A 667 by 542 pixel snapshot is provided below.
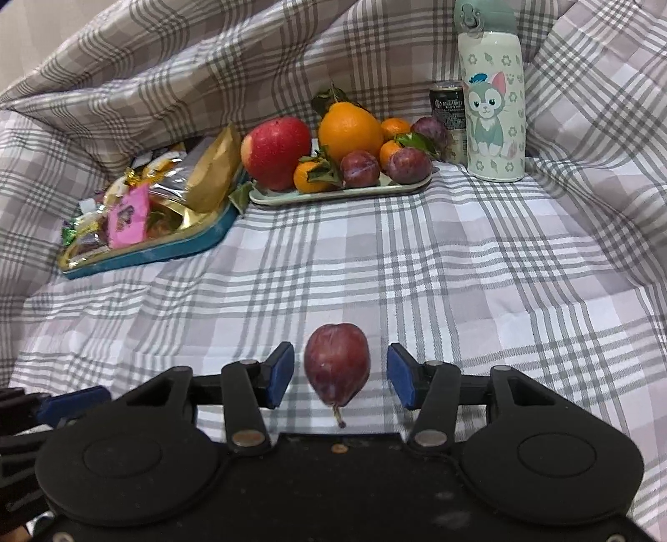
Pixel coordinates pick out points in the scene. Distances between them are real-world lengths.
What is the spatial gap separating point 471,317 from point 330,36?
0.31 metres

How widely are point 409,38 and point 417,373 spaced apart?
0.34m

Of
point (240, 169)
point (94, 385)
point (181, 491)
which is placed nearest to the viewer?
point (181, 491)

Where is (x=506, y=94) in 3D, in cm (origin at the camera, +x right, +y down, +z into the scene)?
(15.0, -16.5, 22.0)

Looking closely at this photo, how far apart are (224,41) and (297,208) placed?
226 mm

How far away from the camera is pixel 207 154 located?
0.30 metres

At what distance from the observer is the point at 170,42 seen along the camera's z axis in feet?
0.93

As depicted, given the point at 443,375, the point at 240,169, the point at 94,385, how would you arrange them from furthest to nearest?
the point at 240,169, the point at 94,385, the point at 443,375

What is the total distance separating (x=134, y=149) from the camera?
0.40 meters

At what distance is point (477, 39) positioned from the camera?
19.9 cm

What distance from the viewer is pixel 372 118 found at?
0.966ft

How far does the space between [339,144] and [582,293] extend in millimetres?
251

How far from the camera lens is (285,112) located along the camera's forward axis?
1.159 ft

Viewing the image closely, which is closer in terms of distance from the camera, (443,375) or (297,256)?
(443,375)

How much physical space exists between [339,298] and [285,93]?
272 millimetres

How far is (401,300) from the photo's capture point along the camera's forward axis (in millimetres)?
209

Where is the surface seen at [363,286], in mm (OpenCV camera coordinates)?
(15, 9, 223)

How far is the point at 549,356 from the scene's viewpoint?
0.16 m

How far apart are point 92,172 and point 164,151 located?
0.535 feet

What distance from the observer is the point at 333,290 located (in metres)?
0.23

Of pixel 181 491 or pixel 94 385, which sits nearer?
pixel 181 491

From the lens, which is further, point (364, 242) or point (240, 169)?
point (240, 169)

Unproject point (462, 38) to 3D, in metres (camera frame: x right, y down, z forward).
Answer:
(0.113, -0.220, 0.213)
